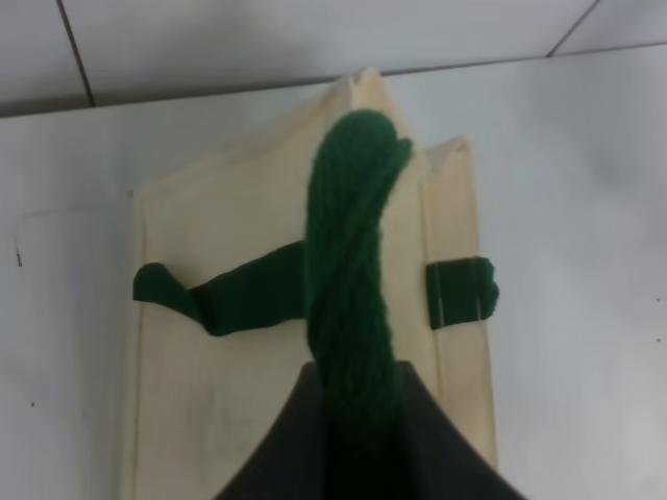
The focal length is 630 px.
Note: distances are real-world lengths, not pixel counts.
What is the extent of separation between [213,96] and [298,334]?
22.0 centimetres

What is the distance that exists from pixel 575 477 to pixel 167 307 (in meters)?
0.338

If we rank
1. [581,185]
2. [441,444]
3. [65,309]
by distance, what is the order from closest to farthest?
[441,444] → [65,309] → [581,185]

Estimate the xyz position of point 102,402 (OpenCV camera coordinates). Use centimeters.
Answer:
(-16.2, 11.0, 45.1)

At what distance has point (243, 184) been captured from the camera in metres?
0.473

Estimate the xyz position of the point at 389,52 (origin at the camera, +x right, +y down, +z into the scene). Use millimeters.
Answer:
(48, -163, 534)

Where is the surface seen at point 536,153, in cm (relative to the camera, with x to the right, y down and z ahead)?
(18.1, -8.2, 56.6)

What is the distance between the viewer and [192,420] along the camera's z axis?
1.443 ft

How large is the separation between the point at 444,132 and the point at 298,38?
0.154 meters

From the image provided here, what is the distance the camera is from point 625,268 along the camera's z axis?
0.552 meters

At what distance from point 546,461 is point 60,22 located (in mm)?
470

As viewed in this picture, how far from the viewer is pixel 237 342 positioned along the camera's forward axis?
0.441 m

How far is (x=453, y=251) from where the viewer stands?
0.505 metres

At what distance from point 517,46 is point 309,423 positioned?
0.554 metres

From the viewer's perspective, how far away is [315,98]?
20.47 inches

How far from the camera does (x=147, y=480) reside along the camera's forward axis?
438 millimetres

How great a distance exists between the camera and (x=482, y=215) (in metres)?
0.541

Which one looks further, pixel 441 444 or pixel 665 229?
pixel 665 229

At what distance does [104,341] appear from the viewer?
46.2cm

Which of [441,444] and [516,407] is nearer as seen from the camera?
[441,444]

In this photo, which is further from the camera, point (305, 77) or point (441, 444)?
point (305, 77)

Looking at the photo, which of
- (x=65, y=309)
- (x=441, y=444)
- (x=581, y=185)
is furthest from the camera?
(x=581, y=185)

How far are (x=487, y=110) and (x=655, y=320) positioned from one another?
23.0cm
